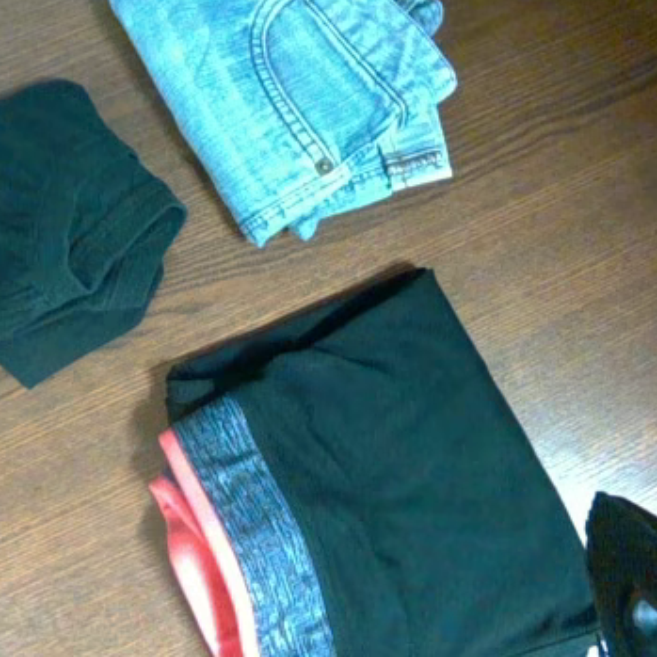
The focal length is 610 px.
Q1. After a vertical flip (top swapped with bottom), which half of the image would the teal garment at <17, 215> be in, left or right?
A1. left

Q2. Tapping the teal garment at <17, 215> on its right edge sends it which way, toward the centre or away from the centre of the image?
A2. away from the centre

